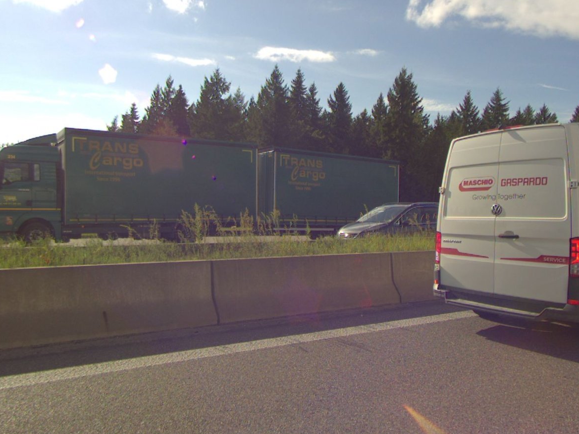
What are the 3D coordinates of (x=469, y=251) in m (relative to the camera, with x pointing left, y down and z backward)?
(-2.04, 0.38, -5.78)

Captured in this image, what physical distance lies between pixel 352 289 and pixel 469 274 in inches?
104

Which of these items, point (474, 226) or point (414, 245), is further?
point (414, 245)

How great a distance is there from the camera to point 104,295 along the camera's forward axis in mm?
5852

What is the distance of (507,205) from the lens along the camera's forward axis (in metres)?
5.45

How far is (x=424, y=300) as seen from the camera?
20.5 ft

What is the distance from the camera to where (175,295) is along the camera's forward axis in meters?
6.36

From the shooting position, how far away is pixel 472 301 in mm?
5783

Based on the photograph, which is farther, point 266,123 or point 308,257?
point 266,123

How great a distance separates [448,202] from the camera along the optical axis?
19.8 feet

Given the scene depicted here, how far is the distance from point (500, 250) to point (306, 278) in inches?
119

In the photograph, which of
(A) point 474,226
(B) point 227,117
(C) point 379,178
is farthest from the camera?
(B) point 227,117

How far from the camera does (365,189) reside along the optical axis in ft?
80.1

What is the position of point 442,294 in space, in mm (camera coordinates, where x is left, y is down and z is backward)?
(-1796, 875, -5968)

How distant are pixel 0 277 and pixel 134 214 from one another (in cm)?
1259

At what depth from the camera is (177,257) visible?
736 cm

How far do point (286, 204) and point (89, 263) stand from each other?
16682 millimetres

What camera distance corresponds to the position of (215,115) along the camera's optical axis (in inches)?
2686

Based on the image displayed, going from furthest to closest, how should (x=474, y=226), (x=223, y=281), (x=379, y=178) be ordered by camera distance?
(x=379, y=178) → (x=223, y=281) → (x=474, y=226)

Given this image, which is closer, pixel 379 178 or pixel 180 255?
pixel 180 255

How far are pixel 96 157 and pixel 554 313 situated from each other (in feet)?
50.1

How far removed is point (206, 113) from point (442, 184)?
63.7 metres

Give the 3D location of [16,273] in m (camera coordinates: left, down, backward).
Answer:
(3.10, 0.62, -5.29)
